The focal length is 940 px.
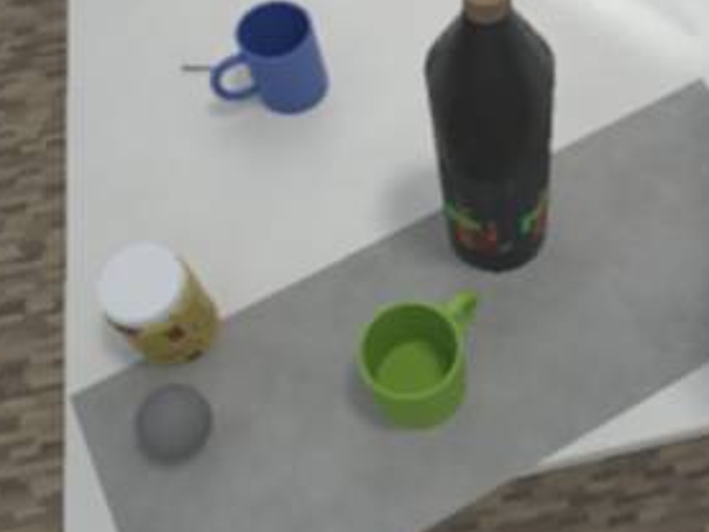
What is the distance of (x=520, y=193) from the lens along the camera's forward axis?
0.682 meters

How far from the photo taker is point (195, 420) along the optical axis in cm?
73.9

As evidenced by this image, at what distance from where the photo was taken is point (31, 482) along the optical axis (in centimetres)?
160.1

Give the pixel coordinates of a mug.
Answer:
(418, 359)

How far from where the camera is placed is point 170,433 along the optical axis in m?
0.732

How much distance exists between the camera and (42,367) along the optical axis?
1.686 m

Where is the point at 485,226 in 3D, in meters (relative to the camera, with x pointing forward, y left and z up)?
(0.725, -0.102, 0.031)

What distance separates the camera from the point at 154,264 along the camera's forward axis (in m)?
0.742

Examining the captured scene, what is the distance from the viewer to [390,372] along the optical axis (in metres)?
0.774

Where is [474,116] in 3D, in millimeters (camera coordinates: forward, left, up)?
(593, -77, 96)

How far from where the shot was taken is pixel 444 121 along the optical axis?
61.9 centimetres

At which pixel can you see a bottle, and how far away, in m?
(492, 126), 0.598 m
